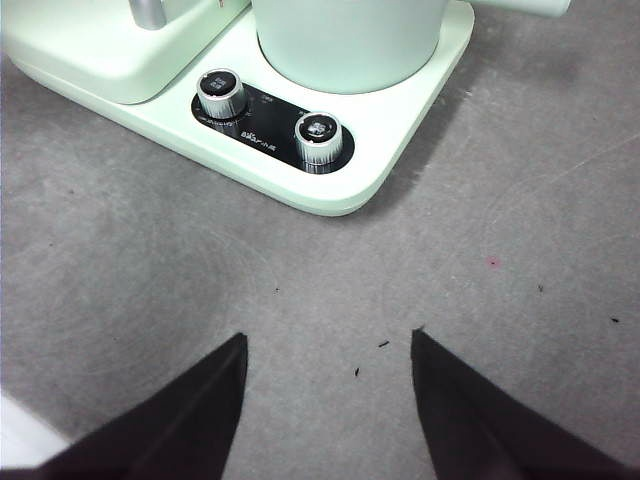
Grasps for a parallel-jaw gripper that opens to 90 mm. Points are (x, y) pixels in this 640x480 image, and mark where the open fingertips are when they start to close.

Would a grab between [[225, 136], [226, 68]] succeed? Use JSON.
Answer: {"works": true}

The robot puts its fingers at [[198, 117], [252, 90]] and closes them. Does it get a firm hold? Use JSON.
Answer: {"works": true}

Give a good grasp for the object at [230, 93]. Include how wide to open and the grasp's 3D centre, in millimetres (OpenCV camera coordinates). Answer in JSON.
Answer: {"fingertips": [[187, 109], [261, 92]], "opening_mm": 57, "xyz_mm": [-78, -105, 344]}

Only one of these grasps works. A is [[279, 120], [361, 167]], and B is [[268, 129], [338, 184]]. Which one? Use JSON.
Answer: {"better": "A", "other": "slips"}

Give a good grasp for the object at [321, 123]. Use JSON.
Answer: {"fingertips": [[282, 144], [356, 141]]}

